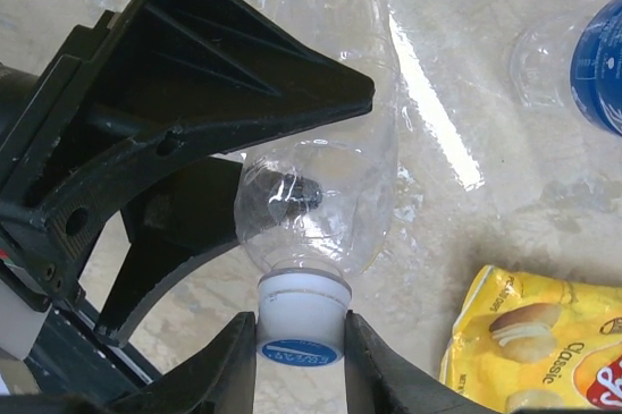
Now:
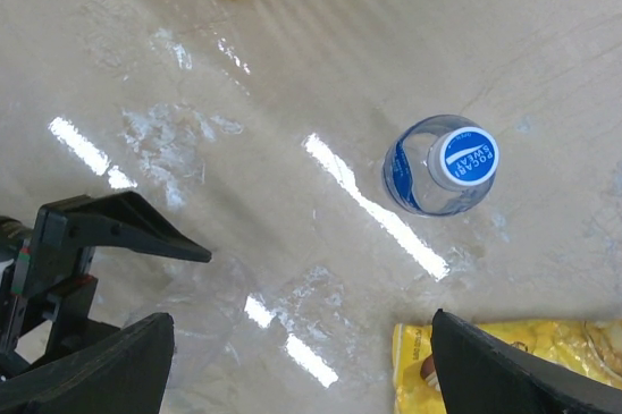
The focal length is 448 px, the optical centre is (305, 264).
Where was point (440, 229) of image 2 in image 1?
[578, 149]
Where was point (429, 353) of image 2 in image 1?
[514, 308]
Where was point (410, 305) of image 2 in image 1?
[500, 239]
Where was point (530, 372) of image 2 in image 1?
on the gripper
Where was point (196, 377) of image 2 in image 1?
[211, 271]
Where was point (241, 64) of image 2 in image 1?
out of view
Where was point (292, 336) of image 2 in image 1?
hidden
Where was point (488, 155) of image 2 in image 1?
out of view
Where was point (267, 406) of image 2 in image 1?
hidden
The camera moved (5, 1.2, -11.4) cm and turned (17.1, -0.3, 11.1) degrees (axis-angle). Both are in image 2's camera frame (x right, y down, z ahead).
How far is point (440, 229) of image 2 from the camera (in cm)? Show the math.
In image 1: (578, 149)
Lens distortion: small
With the camera's turn undone = (578, 149) rotated by (-17.1, 0.3, -11.1) degrees = (555, 236)
Shift in x = 555 − 440 = 115 px
Pixels from centre = 555 − 305 = 250 px
Depth = (focal length × move right − pixels from centre × move ahead) ÷ shift = (448 × 5 − 250 × (-11.4)) ÷ 115 = (2240 − (-2850)) ÷ 115 = 5090 ÷ 115 = 44.3 cm
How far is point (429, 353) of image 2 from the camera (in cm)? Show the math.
In image 1: (514, 308)
Lens distortion: small
With the camera's turn undone = (514, 308) rotated by (-17.1, 0.3, -11.1) degrees = (549, 405)
Shift in x = 549 − 429 = 120 px
Pixels from centre = 549 − 305 = 244 px
Depth = (focal length × move right − pixels from centre × move ahead) ÷ shift = (448 × 5 − 244 × (-11.4)) ÷ 120 = (2240 − (-2781.6)) ÷ 120 = 5021.6 ÷ 120 = 41.8 cm
